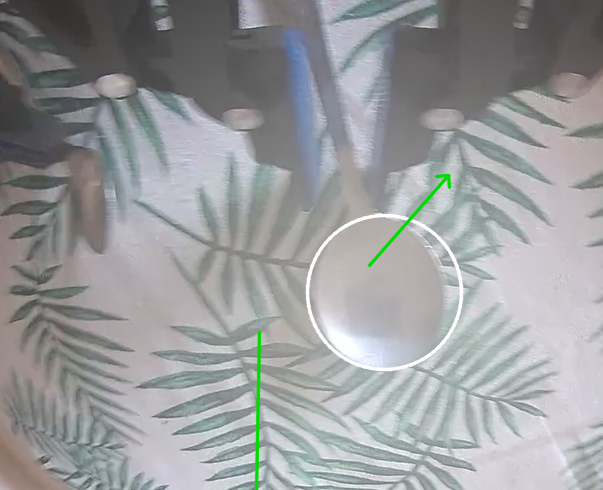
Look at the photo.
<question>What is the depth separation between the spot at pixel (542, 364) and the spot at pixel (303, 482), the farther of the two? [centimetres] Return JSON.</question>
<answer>{"value_cm": 3.9}</answer>
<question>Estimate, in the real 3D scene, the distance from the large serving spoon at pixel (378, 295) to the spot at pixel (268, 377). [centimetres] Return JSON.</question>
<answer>{"value_cm": 6.3}</answer>
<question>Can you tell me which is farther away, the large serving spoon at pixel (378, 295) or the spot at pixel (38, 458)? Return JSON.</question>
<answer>{"value": "spot at pixel (38, 458)"}</answer>
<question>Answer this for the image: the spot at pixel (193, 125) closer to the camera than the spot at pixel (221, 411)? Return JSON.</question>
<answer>{"value": true}</answer>
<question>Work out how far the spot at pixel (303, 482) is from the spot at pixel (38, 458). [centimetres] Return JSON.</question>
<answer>{"value_cm": 19.8}</answer>
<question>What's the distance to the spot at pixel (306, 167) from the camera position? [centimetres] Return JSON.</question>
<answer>{"value_cm": 10.3}</answer>
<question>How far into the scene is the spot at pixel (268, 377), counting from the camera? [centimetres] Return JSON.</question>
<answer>{"value_cm": 16.2}</answer>
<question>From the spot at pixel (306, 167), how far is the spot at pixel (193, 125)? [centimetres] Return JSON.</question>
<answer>{"value_cm": 5.3}</answer>
